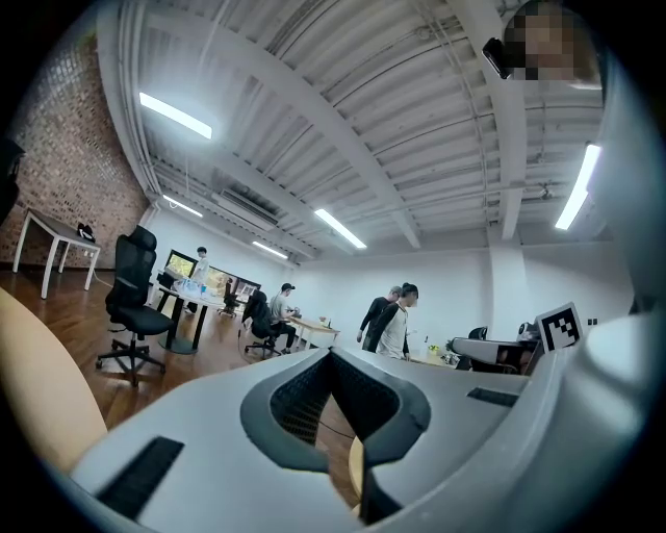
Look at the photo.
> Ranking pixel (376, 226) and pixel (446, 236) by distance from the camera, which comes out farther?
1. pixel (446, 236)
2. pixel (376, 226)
2.
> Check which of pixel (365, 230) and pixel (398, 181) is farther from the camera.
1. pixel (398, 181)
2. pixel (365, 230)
2.
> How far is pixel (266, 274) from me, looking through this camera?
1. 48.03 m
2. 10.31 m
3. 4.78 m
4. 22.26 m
3.
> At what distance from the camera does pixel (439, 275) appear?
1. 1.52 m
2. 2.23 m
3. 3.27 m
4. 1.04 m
2.
